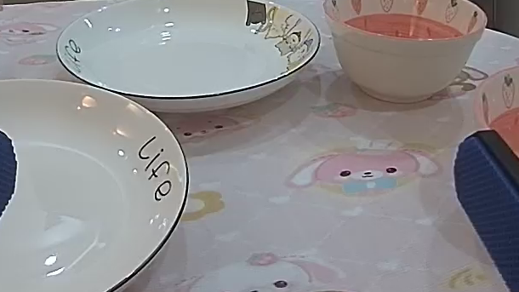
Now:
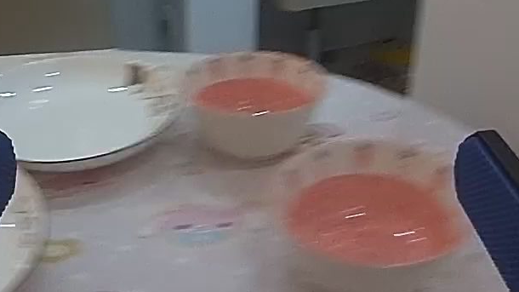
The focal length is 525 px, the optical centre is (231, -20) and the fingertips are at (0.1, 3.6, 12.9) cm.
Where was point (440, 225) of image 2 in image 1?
out of view
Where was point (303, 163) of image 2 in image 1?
[489, 90]
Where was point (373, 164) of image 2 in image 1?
out of view
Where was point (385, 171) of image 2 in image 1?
out of view
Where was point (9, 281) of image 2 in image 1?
[146, 243]
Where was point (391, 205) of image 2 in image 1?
out of view
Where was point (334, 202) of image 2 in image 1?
out of view
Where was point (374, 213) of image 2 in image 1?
out of view
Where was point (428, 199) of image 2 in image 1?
out of view
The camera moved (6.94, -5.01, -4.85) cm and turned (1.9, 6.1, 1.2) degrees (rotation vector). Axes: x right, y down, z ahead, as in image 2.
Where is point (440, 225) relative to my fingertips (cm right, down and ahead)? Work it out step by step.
In image 1: out of view, so can't triangulate
Depth by eye ~ 28.0 cm
Right of the camera ~ 12.9 cm
Down from the camera ~ 15.1 cm
Offset = (right, down, depth) - fingertips = (12.9, 15.1, 28.0) - (0.1, 3.6, 12.9) = (12.8, 11.5, 15.1) cm
Between the fingers? no
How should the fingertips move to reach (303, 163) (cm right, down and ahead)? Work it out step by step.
In image 1: (489, 90)
Lens distortion: too large to triangulate
Depth by eye ~ 31.5 cm
Right of the camera ~ 4.5 cm
Down from the camera ~ 11.5 cm
Offset = (right, down, depth) - fingertips = (4.5, 11.5, 31.5) - (0.1, 3.6, 12.9) = (4.4, 7.9, 18.6) cm
Between the fingers? no
